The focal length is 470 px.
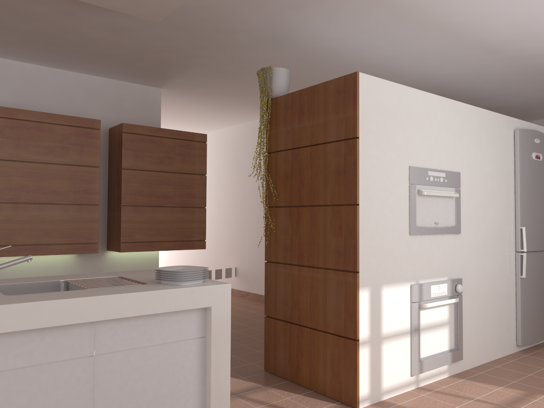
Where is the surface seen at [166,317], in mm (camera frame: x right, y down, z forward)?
(-472, 506, 2100)

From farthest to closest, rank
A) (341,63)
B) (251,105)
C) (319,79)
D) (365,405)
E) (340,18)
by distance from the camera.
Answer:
(251,105), (319,79), (341,63), (340,18), (365,405)

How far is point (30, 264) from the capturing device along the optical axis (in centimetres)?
420

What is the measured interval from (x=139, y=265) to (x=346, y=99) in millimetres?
2938

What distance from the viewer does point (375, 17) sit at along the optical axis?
3225 mm

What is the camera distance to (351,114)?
285 centimetres

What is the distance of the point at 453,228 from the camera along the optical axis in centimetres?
342

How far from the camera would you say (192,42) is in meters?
3.71

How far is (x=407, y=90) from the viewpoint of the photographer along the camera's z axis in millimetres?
3129

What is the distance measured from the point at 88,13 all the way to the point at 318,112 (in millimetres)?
1701

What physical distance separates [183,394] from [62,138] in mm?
2752

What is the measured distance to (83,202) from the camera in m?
4.13

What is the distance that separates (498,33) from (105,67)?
3.30 m

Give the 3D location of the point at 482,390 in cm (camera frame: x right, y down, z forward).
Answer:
(138, 122, 308)

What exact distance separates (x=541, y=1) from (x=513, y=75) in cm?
164

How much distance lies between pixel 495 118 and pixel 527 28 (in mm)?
730

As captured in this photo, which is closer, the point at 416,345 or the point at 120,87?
the point at 416,345

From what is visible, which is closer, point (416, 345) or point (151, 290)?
point (151, 290)

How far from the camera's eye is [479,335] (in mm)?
3632

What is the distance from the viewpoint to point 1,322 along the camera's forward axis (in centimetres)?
167

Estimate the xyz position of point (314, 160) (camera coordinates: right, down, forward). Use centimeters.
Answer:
(28, -29, 310)

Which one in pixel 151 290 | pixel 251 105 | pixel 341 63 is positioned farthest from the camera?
pixel 251 105

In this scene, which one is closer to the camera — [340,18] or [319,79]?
[340,18]
